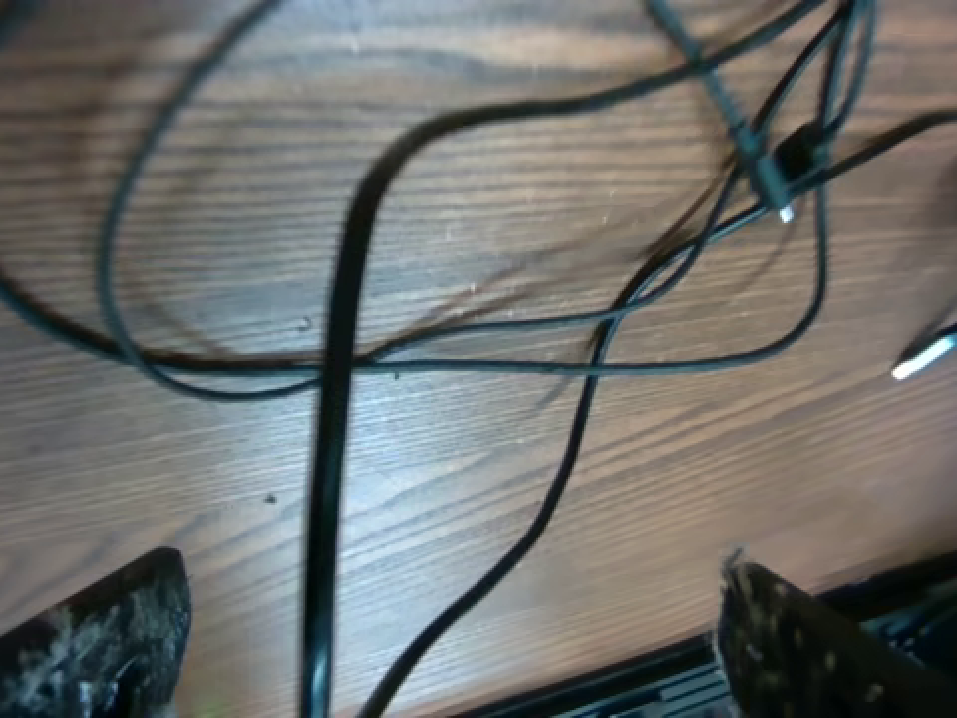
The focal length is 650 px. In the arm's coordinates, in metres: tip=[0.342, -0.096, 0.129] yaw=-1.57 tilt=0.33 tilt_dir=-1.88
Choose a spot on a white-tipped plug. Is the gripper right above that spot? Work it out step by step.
White-tipped plug: at (916, 358)
Going straight down, the gripper lands at: (330, 249)
Offset right in the picture ≈ 0.293 m
Offset up in the picture ≈ -0.094 m
Picture right, in the arm's axes = (cos(yaw), sin(yaw)) = (cos(-1.57), sin(-1.57)) = (0.001, -1.000)
Picture up, in the arm's axes = (-sin(yaw), cos(yaw)) = (1.000, 0.001)
Move = offset right * picture right + offset up * picture up = 0.293 * (0.001, -1.000) + (-0.094) * (1.000, 0.001) = (-0.094, -0.293) m
Target = tip + move = (0.342, -0.096) + (-0.094, -0.293) = (0.248, -0.389) m
Length of the move = sqrt((-0.094)^2 + (-0.293)^2) = 0.308 m
Lined up (within 0.02 m)? 0.308 >= 0.02, so no
